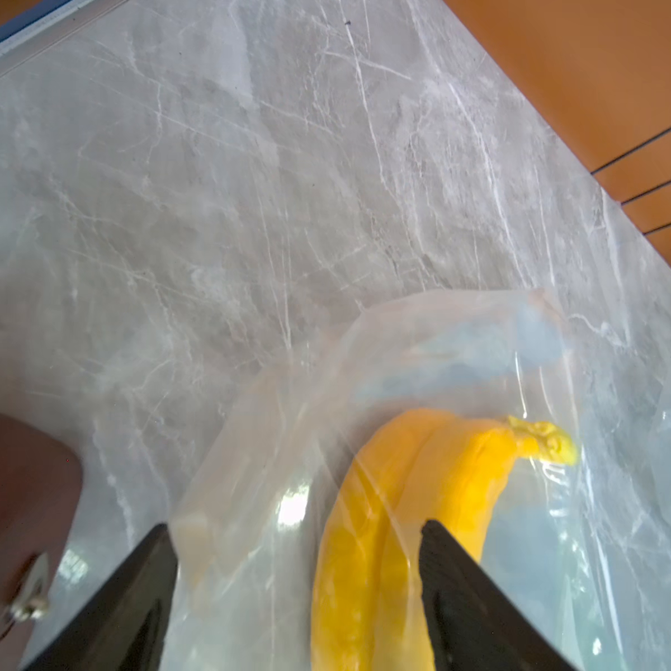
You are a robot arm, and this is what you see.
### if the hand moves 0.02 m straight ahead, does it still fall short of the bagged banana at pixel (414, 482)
Yes

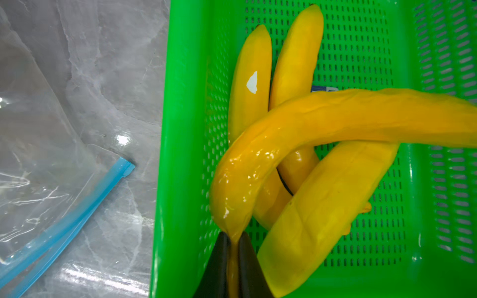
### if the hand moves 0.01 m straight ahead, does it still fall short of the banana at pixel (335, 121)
Yes

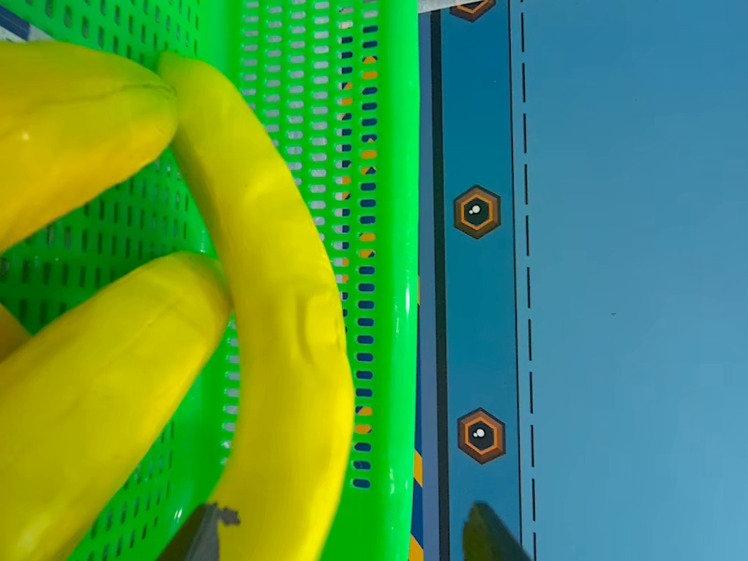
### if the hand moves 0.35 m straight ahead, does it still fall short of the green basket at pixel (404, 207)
No

